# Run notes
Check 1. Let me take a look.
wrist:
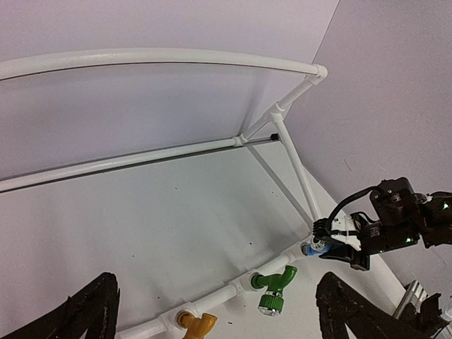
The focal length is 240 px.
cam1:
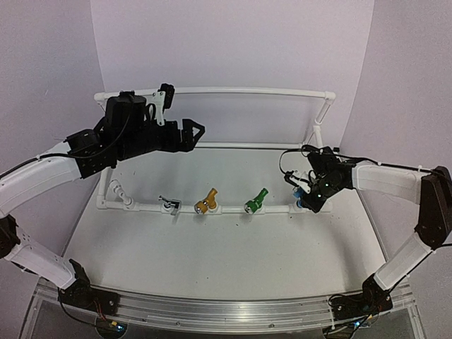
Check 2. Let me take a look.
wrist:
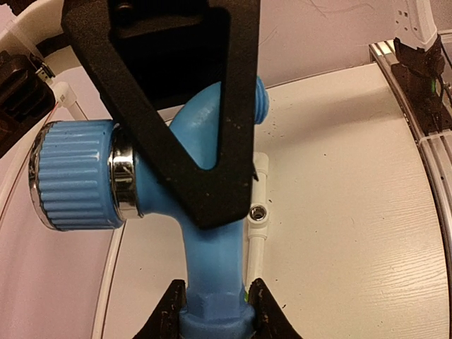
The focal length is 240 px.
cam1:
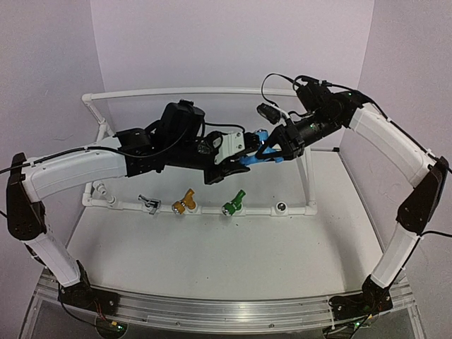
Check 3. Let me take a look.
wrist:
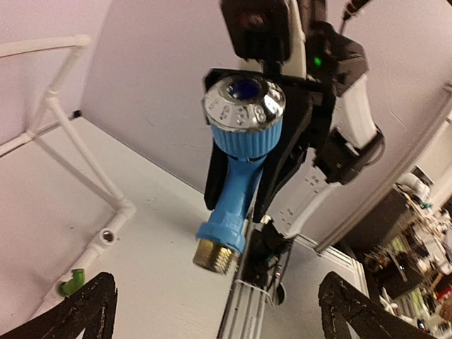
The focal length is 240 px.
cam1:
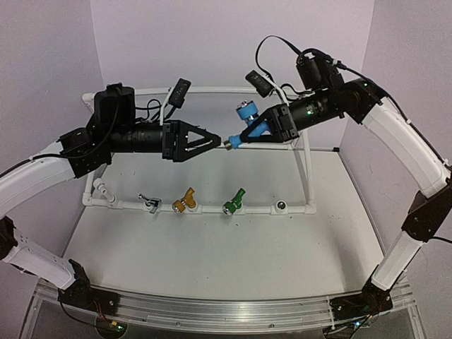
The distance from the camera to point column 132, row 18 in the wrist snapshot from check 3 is 62.0 cm.
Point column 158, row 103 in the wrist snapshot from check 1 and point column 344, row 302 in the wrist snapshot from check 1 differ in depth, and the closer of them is point column 344, row 302 in the wrist snapshot from check 1.
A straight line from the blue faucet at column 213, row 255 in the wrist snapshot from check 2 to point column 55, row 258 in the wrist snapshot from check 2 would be 58.6 cm long.
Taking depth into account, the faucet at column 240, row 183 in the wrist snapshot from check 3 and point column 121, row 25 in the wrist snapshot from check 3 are 75.6 cm apart.
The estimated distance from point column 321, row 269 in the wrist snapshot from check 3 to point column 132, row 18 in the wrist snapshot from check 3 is 105.4 cm.
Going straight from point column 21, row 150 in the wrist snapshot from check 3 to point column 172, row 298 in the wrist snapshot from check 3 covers 56.7 cm.
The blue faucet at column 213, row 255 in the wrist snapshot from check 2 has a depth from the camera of 6.4 cm.
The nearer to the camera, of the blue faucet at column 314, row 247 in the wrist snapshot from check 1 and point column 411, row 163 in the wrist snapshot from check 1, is the blue faucet at column 314, row 247 in the wrist snapshot from check 1.
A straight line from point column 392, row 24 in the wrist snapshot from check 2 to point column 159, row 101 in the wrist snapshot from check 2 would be 61.5 cm long.
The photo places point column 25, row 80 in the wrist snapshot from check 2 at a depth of 8.4 cm.
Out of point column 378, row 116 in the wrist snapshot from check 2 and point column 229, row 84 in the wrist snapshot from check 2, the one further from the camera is point column 378, row 116 in the wrist snapshot from check 2.
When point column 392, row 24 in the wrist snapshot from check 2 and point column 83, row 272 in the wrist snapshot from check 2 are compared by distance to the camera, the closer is point column 392, row 24 in the wrist snapshot from check 2.
